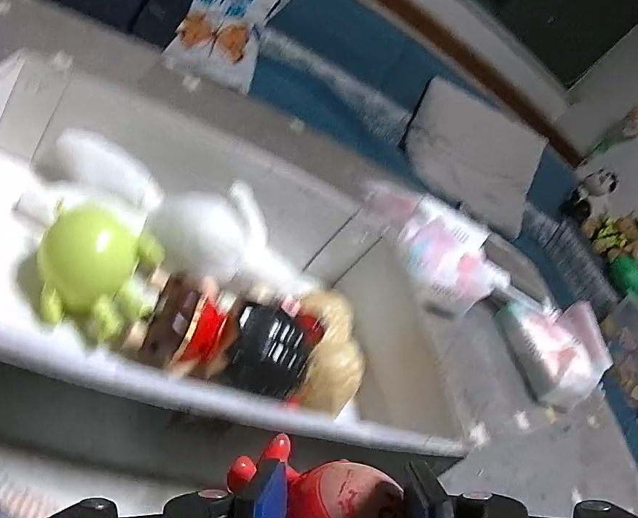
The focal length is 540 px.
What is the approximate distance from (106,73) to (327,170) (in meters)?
0.256

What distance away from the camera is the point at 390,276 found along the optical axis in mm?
372

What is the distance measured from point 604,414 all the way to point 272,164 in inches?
21.96

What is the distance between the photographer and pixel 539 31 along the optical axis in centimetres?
269.8

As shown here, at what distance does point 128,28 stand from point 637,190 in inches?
91.07

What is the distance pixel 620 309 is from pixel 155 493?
2.072 meters

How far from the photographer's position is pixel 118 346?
9.78 inches

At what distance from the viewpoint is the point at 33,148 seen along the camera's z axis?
0.970 ft

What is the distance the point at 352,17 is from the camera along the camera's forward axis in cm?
179.9

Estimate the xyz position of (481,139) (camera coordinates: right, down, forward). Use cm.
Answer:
(62.3, -48.0, 201.3)

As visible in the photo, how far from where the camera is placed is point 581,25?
2.668 meters

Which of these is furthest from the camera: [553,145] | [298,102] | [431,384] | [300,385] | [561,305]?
[553,145]

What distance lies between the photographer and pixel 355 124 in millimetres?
1860

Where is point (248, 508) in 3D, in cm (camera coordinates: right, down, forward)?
(-1.5, 5.0, 10.1)

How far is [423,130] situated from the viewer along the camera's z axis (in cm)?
202.1

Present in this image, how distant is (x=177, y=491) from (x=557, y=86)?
10.353 ft

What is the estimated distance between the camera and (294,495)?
148mm

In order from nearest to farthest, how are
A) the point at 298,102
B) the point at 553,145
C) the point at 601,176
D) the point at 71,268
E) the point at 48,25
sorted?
the point at 71,268
the point at 48,25
the point at 298,102
the point at 601,176
the point at 553,145

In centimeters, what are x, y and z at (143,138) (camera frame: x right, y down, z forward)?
(-10.5, -7.5, 31.1)

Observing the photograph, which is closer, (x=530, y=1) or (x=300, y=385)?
(x=300, y=385)

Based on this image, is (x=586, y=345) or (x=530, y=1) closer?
(x=586, y=345)

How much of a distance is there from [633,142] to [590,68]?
698 millimetres

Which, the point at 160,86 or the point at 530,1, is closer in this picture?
the point at 160,86
